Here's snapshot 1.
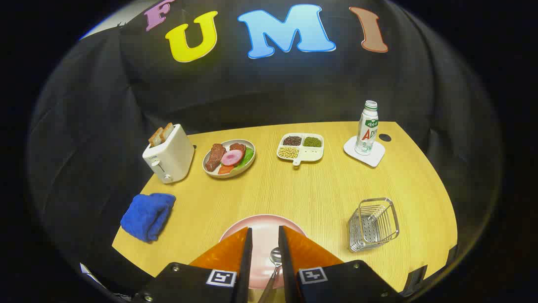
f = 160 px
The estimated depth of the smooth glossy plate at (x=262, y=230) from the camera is 32 cm.
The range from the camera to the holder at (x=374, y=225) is 27 cm.
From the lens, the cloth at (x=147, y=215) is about 31 cm away.
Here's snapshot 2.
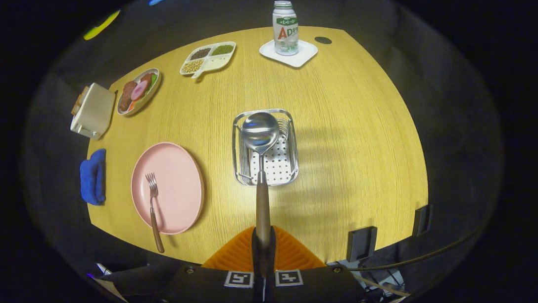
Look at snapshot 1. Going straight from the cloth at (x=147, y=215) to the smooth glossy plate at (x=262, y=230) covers 33 cm.
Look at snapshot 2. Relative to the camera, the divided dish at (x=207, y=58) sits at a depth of 35 cm.
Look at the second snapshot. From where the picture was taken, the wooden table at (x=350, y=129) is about 28 cm away.
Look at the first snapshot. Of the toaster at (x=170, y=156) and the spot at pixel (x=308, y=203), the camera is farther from the toaster at (x=170, y=156).
